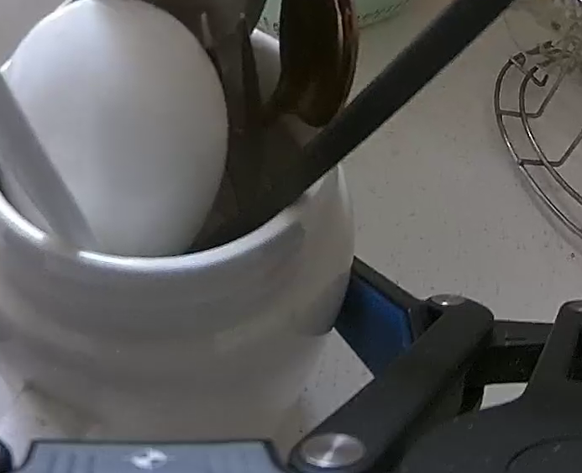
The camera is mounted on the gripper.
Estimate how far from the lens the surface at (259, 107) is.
103 millimeters, roughly.
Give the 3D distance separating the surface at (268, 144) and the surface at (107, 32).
approx 32 millimeters
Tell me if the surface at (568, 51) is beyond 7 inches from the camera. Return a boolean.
True
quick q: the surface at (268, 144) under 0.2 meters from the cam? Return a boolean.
True
